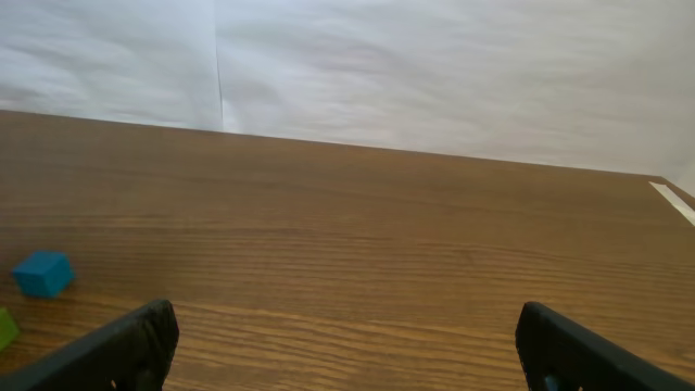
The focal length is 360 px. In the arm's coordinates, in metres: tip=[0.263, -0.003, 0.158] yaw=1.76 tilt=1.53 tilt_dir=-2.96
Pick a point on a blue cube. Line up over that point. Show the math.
Blue cube: pixel (43, 273)
Spot straight below the gripper: below the image
Offset right in the image ≈ -0.240 m
Offset up in the image ≈ 0.146 m
Image right, in the arm's axes = (cos(yaw), sin(yaw)) = (cos(1.76), sin(1.76)) = (-0.188, 0.982)
Image up, in the arm's axes = (-sin(yaw), cos(yaw)) = (-0.982, -0.188)
Move = offset right * image right + offset up * image up = -0.240 * (-0.188, 0.982) + 0.146 * (-0.982, -0.188) = (-0.098, -0.263) m
Target = tip + move = (0.263, -0.003) + (-0.098, -0.263) = (0.165, -0.266) m
Length of the move = sqrt((-0.098)^2 + (-0.263)^2) = 0.281 m
Already lined up (within 0.02 m)? 0.281 >= 0.02, so no
